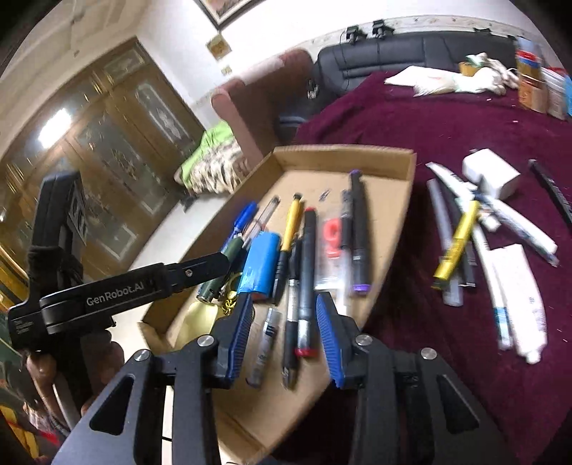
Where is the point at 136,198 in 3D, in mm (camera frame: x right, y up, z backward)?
(-1909, 533, -2311)

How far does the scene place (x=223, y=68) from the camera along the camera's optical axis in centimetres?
182.2

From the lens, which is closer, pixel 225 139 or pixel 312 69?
pixel 312 69

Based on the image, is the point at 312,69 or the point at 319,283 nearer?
the point at 319,283

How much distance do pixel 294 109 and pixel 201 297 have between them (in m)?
1.416

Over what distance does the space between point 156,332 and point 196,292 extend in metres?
0.073

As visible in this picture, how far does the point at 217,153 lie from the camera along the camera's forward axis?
182.0 centimetres

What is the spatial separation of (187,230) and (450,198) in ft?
7.162

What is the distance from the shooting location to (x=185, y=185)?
2.132 meters

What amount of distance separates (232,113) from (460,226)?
1.319 meters

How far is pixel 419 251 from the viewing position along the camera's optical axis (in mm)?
165

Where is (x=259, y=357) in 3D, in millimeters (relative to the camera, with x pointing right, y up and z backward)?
(-21, -93, -158)

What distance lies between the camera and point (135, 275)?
94 millimetres

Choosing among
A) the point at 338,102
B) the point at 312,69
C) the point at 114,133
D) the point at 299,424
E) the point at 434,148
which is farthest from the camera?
the point at 114,133

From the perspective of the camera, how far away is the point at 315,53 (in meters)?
1.295

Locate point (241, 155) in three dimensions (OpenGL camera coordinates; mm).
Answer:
(-318, 620, -1511)

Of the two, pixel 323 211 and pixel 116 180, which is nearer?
pixel 323 211

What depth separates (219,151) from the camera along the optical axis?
184.5 centimetres

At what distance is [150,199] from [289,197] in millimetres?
2854

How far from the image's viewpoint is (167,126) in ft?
7.893

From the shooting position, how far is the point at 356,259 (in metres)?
0.166

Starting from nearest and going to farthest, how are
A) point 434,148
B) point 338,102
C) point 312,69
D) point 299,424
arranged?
point 299,424
point 434,148
point 338,102
point 312,69

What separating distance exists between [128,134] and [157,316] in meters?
2.944
